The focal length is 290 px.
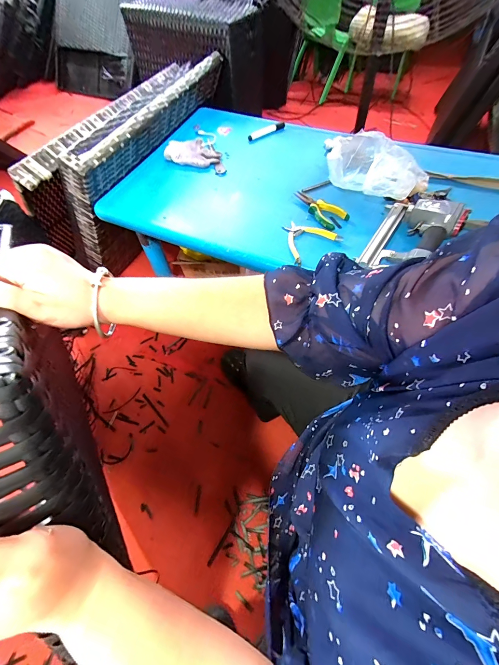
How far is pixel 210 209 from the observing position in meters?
0.88

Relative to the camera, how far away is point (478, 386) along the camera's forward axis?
189mm

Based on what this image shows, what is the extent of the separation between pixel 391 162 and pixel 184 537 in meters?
1.15

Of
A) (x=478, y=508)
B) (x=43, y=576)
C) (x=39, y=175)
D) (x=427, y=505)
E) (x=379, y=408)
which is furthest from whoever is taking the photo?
(x=39, y=175)

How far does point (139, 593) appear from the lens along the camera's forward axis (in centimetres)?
21.2

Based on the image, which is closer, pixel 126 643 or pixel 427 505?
pixel 126 643

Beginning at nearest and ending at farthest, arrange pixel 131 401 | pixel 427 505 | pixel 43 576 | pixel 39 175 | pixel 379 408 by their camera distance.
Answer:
pixel 43 576
pixel 427 505
pixel 379 408
pixel 39 175
pixel 131 401

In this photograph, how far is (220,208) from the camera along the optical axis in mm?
874

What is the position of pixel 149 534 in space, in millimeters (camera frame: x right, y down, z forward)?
(-290, 587, 844)

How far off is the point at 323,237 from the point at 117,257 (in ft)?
2.91

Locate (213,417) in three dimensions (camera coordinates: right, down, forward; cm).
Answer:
(-12.3, 29.0, 99.2)

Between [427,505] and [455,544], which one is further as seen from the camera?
[427,505]

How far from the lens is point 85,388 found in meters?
1.06

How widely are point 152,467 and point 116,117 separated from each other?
1.08 meters

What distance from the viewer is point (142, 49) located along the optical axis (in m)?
1.22

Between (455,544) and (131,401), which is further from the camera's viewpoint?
(131,401)

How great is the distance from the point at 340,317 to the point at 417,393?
9.0 cm

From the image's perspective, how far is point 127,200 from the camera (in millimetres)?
840

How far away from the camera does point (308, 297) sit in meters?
0.32

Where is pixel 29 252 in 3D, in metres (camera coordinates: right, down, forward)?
(-0.190, -0.069, 0.251)

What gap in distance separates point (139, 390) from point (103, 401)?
128 millimetres

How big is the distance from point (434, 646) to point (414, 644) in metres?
0.01

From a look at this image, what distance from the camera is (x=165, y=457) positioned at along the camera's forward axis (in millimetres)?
957
